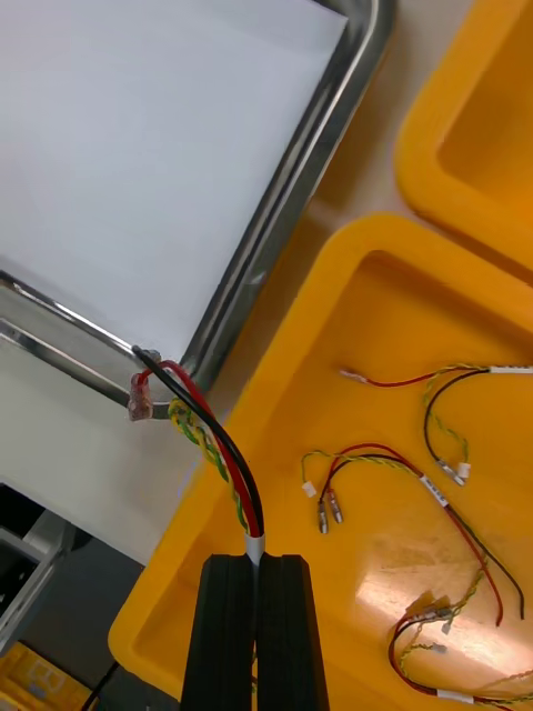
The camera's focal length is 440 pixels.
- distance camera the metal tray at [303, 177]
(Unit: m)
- approximately 0.207 m
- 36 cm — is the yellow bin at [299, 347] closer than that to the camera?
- yes
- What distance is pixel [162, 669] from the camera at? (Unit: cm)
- approximately 26.8 cm
